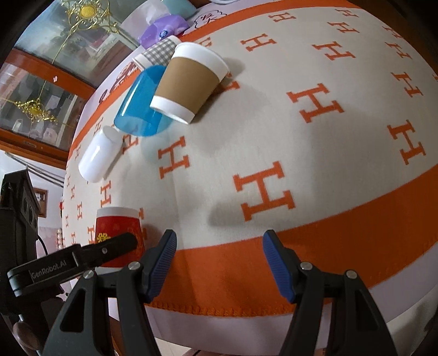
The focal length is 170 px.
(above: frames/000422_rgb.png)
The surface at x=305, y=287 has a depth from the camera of 0.06 metres.
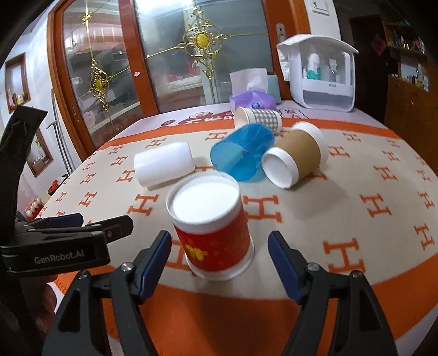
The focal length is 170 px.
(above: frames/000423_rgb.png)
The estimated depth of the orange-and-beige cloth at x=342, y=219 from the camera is 0.16 metres.
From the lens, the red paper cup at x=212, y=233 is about 0.10 metres away.
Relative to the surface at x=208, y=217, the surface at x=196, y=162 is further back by 0.21 metres.
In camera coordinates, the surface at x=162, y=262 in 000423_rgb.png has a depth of 0.10 metres.
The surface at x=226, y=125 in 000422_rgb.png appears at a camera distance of 0.17 metres.
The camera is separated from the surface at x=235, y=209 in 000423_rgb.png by 0.11 metres.
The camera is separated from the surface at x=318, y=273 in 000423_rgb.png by 0.07 metres.
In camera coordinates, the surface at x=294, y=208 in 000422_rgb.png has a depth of 0.13 metres.
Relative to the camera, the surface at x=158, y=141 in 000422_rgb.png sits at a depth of 0.22 metres.
